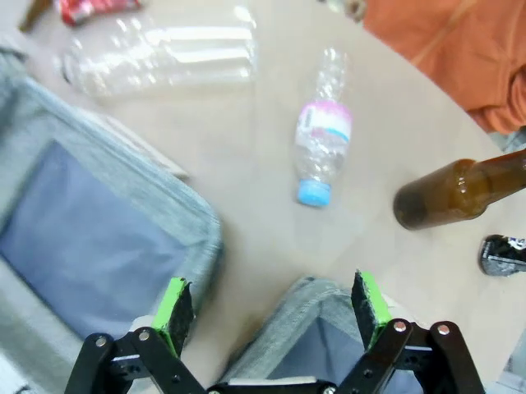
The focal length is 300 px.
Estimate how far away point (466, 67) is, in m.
0.402
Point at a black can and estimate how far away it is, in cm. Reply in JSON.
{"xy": [503, 255], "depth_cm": 28.0}
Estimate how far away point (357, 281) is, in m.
0.133
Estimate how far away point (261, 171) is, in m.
0.315
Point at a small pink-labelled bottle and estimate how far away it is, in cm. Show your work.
Location: (322, 144)
Edges: (298, 122), (351, 132)
Apparent size = √((351 - 298)² + (132 - 122)²) = 54 px
Actual size ≈ 5.4 cm
Depth = focal length · actual size / apparent size = 300 · 5.4 / 54 = 30.0 cm
